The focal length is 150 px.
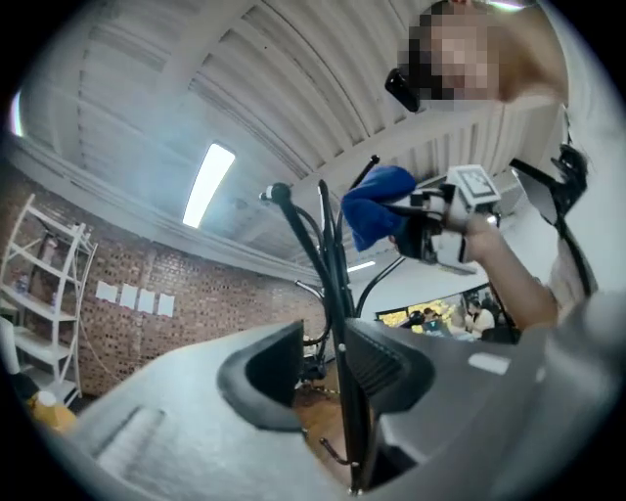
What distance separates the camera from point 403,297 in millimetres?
3374

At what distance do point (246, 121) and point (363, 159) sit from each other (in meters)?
1.097

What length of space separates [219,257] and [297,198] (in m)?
1.647

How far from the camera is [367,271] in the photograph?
376.6 cm

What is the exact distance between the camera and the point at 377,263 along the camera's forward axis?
3.680m

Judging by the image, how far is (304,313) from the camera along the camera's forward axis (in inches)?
131.30

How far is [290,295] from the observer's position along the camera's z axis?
3.213m

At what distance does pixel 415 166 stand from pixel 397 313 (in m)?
3.412

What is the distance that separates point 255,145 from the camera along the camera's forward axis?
1177 mm

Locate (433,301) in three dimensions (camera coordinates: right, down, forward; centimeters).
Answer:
(286.2, 129.4, 296.4)

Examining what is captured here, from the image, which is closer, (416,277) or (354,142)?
(354,142)

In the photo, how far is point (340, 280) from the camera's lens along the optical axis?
0.246 meters

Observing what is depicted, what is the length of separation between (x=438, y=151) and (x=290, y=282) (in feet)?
11.474

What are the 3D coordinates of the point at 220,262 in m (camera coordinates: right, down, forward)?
(-1.588, 0.219, 2.160)

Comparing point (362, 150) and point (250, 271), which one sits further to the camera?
point (250, 271)

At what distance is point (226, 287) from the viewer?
6.929 ft

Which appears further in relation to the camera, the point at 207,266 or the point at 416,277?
the point at 416,277
